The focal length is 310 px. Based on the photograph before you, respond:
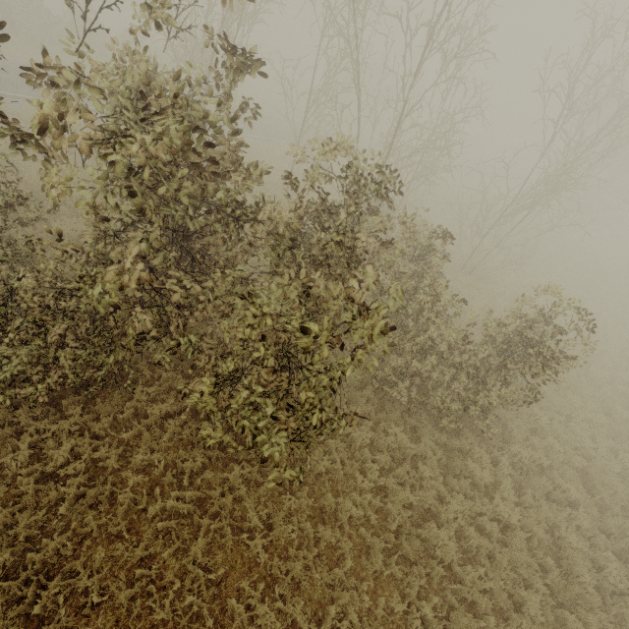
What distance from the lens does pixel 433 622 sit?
6129 mm

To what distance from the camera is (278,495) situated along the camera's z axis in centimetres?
720

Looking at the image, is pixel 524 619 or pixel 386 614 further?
pixel 524 619

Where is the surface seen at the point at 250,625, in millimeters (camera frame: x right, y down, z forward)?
(-1141, 5513, 5574)

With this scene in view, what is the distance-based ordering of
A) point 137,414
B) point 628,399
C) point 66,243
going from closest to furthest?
point 66,243 < point 137,414 < point 628,399

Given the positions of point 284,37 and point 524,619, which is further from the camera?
point 284,37

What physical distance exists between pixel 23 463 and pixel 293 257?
652cm

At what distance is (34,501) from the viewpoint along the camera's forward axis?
5.89 m

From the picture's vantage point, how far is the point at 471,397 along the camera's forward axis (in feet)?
26.9

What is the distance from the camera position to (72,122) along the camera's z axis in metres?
3.21

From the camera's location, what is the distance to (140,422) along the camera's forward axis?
744 cm

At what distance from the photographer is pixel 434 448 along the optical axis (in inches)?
356

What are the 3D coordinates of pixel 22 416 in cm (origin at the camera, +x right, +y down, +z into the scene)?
(-595, 207, 640)

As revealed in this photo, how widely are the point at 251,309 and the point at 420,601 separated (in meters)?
7.02

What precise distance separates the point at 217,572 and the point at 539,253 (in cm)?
2878

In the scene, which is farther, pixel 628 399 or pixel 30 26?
pixel 30 26

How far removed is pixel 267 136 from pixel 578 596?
29.2 metres

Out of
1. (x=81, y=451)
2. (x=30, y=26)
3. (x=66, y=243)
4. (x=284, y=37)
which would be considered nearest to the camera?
(x=66, y=243)

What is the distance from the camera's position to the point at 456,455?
30.6ft

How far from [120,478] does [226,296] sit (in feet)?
14.6

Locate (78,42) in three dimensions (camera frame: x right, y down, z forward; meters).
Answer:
(-3.32, -3.81, 4.41)

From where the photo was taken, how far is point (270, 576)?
20.1ft
